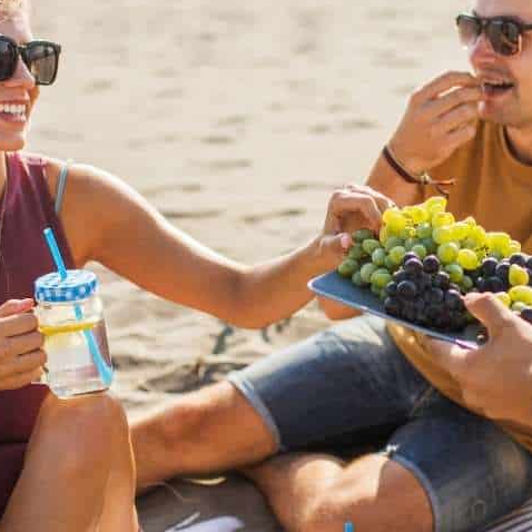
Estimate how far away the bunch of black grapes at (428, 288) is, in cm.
328.1
